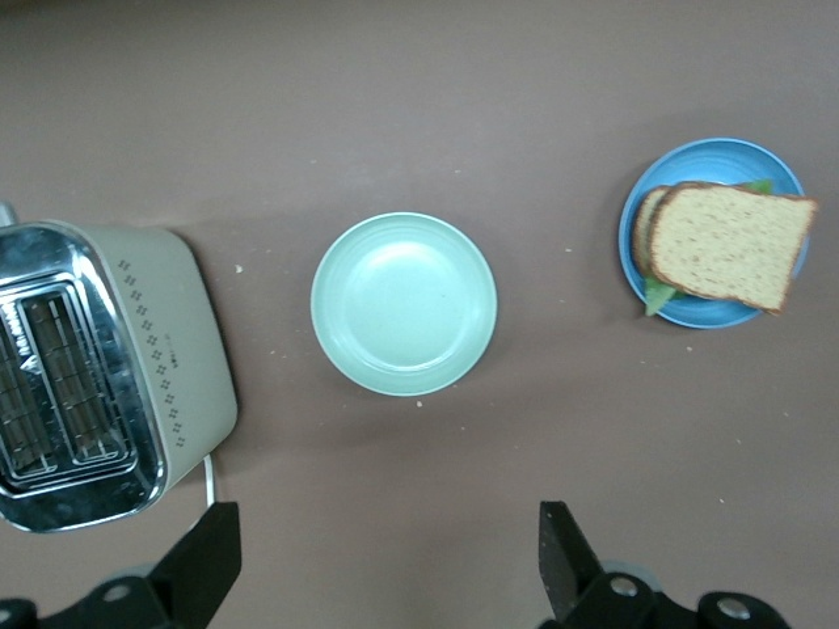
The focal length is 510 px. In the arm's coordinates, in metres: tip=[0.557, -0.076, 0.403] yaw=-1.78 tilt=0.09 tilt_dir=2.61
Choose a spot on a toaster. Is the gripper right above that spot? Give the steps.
Toaster: pixel (118, 399)
Where the gripper would land: (424, 313)
Error right in the image ≈ -0.240 m
Error up in the image ≈ -0.038 m
Image right, in the arm's axes = (cos(yaw), sin(yaw)) = (cos(-1.78), sin(-1.78)) = (-0.208, -0.978)
Image up, in the arm's axes = (-sin(yaw), cos(yaw)) = (0.978, -0.208)
Move = error right · image right + error up · image up = -0.240 · (-0.208, -0.978) + (-0.038) · (0.978, -0.208) = (0.013, 0.243) m
New position = tip + move = (0.557, -0.076) + (0.013, 0.243) = (0.570, 0.167) m
Distance to move = √(0.013² + 0.243²) = 0.243 m
Lined up (within 0.02 m)? 0.243 ≥ 0.02, so no
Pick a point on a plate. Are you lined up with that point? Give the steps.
Plate: pixel (403, 287)
Where the gripper would land: (424, 313)
Error right in the image ≈ -0.024 m
Error up in the image ≈ 0.030 m
Image right, in the arm's axes = (cos(yaw), sin(yaw)) = (cos(-1.78), sin(-1.78)) = (-0.208, -0.978)
Image up, in the arm's axes = (-sin(yaw), cos(yaw)) = (0.978, -0.208)
Move = error right · image right + error up · image up = -0.024 · (-0.208, -0.978) + 0.030 · (0.978, -0.208) = (0.034, 0.017) m
New position = tip + move = (0.557, -0.076) + (0.034, 0.017) = (0.591, -0.059) m
Distance to move = √(0.034² + 0.017²) = 0.038 m
Lined up (within 0.02 m)? 0.038 ≥ 0.02, so no
